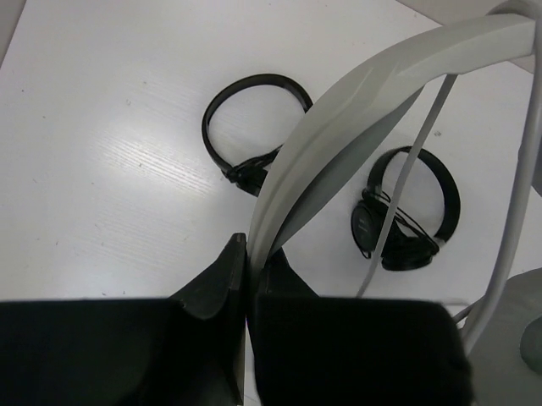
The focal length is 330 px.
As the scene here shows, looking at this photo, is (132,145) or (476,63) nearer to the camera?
(476,63)

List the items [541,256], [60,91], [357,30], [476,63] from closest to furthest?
1. [476,63]
2. [60,91]
3. [357,30]
4. [541,256]

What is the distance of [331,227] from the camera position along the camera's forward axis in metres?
0.482

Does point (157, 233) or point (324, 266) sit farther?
point (324, 266)

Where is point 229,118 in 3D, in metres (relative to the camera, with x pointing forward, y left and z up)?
(0.449, 0.055, 0.118)

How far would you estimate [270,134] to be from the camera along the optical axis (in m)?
0.456

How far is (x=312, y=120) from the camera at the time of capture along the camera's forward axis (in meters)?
0.098

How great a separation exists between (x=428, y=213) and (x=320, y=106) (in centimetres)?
46.0

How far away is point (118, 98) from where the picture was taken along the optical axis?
429 mm

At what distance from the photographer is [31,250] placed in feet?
1.408

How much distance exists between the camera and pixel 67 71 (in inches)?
16.47

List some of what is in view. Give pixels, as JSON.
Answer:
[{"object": "wide grey-white band", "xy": [373, 101]}, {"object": "thin grey cable", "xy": [400, 188]}]

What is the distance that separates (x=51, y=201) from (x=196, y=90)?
0.782 feet

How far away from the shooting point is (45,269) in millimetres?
433

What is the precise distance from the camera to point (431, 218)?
0.500 metres

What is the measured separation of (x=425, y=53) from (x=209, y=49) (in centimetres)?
41.1

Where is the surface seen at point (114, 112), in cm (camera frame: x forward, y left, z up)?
(43.0, 20.3, 12.1)

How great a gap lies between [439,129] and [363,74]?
468 mm
